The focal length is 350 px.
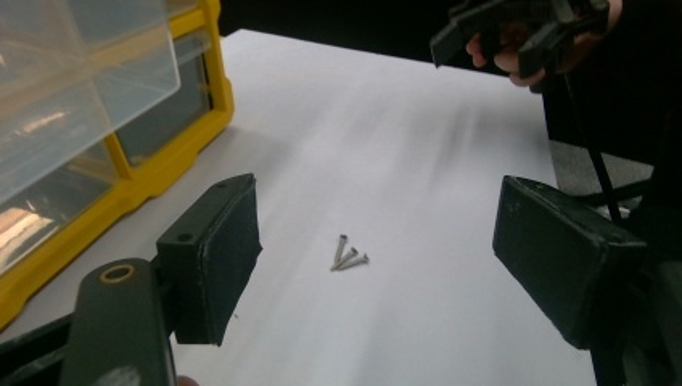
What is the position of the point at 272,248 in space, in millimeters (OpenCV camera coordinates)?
(-52, 42, 265)

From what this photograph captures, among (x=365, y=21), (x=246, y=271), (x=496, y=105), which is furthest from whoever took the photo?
(x=365, y=21)

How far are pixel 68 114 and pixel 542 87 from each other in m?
0.389

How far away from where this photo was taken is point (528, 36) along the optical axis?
1.093 feet

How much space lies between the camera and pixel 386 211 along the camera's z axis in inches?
11.88

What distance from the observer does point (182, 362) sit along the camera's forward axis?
0.201 meters

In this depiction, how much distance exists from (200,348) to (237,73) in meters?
0.377

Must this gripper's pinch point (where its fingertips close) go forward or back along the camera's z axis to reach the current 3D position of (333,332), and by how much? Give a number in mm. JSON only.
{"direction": "forward", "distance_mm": 109}

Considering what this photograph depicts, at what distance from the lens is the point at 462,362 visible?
0.690ft

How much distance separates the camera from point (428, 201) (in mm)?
314

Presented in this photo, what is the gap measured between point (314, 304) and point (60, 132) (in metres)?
0.166

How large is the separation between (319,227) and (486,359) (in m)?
0.148

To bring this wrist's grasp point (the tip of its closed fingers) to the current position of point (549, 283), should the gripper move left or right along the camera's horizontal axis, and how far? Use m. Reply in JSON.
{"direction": "right", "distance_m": 0.038}

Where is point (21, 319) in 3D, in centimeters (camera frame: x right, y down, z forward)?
(-19.6, 7.8, 21.4)

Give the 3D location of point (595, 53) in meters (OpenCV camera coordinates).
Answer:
(0.263, -0.144, 0.357)

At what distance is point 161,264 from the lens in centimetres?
6.9

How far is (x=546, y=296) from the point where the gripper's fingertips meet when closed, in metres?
0.054

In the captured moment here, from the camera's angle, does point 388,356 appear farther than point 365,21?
No

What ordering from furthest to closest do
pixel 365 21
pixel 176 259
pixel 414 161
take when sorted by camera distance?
1. pixel 365 21
2. pixel 414 161
3. pixel 176 259

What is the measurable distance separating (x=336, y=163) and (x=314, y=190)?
0.045 m

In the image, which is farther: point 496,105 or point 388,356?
point 496,105

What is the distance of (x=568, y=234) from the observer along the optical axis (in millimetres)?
74

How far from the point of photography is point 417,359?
210 mm

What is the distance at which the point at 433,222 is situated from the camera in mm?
294

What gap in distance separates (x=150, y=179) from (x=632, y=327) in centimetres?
30.2

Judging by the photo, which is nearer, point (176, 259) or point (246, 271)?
point (176, 259)

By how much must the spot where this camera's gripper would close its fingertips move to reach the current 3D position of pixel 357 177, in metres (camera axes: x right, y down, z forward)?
(0.006, -0.017, 0.220)
